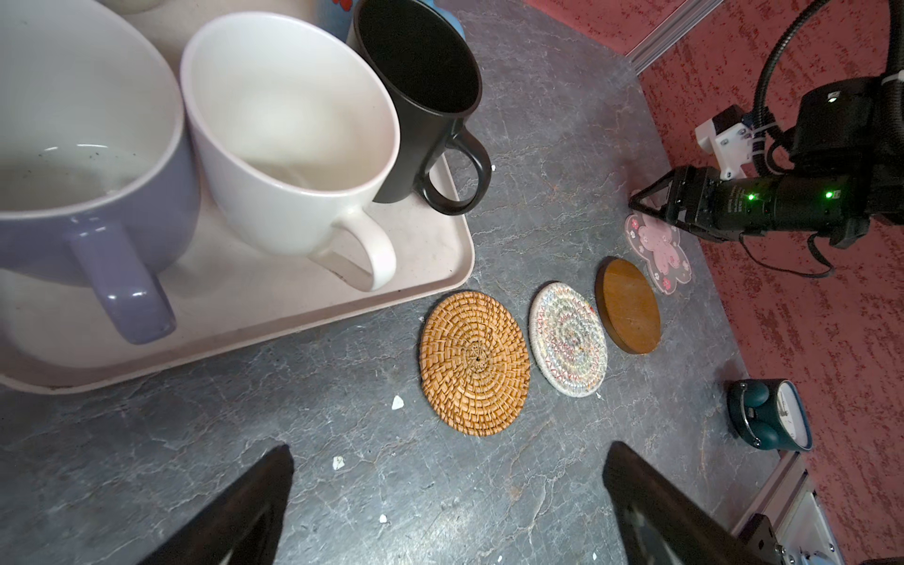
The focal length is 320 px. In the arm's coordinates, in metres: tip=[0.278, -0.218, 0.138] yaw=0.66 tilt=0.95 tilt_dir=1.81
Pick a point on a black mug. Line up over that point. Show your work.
Black mug: pixel (412, 48)
Going straight down, the gripper lands at: (342, 437)
Gap right in the picture ≈ 0.003 m
Gap up in the picture ≈ 0.232 m
Picture right, in the arm's axes = (cos(yaw), sin(yaw)) = (cos(0.66), sin(0.66)) = (0.790, 0.613)
Picture up, in the arm's axes = (-sin(yaw), cos(yaw)) = (-0.613, 0.790)
Move = gap right × picture right + gap up × picture up = 0.003 × (0.790, 0.613) + 0.232 × (-0.613, 0.790) = (-0.140, 0.185) m
New position = tip + move = (0.278, -0.218) + (-0.140, 0.185) = (0.138, -0.033) m
Distance to move = √((-0.140)² + 0.185²) = 0.232 m
Lined up already (within 0.02 m)? 0.232 ≥ 0.02, so no
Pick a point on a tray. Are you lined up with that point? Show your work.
Tray: pixel (246, 297)
Going straight down, the gripper lands at: (342, 437)
Gap right in the picture ≈ -0.066 m
Gap up in the picture ≈ 0.074 m
Picture right, in the arm's axes = (cos(yaw), sin(yaw)) = (cos(0.66), sin(0.66)) = (0.790, 0.613)
Picture up, in the arm's axes = (-sin(yaw), cos(yaw)) = (-0.613, 0.790)
Move = gap right × picture right + gap up × picture up = -0.066 × (0.790, 0.613) + 0.074 × (-0.613, 0.790) = (-0.098, 0.018) m
New position = tip + move = (0.278, -0.218) + (-0.098, 0.018) = (0.180, -0.200) m
Distance to move = √((-0.098)² + 0.018²) = 0.100 m
Lined up (within 0.02 m)? 0.100 ≥ 0.02, so no
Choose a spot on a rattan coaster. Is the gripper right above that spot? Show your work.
Rattan coaster: pixel (475, 363)
Going straight down, the gripper lands at: (342, 437)
Gap right in the picture ≈ 0.097 m
Gap up in the picture ≈ 0.047 m
Picture right, in the arm's axes = (cos(yaw), sin(yaw)) = (cos(0.66), sin(0.66)) = (0.790, 0.613)
Picture up, in the arm's axes = (-sin(yaw), cos(yaw)) = (-0.613, 0.790)
Move = gap right × picture right + gap up × picture up = 0.097 × (0.790, 0.613) + 0.047 × (-0.613, 0.790) = (0.048, 0.097) m
New position = tip + move = (0.278, -0.218) + (0.048, 0.097) = (0.326, -0.121) m
Distance to move = √(0.048² + 0.097²) = 0.108 m
Lined up (within 0.02 m)? 0.108 ≥ 0.02, so no
